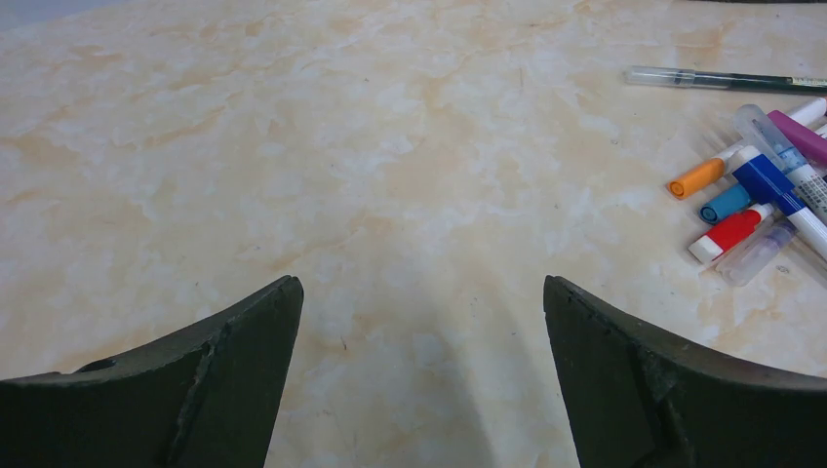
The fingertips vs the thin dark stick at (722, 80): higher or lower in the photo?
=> lower
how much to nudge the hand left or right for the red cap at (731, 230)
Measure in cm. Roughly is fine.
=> 16 centimetres right
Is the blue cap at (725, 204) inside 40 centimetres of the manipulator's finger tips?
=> yes
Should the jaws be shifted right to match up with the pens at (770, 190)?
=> yes
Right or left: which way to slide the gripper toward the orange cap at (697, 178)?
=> right
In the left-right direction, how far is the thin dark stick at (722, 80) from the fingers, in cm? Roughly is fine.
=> 20 centimetres right
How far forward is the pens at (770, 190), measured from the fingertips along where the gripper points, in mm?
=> 72 millimetres
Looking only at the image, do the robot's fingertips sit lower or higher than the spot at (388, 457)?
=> higher
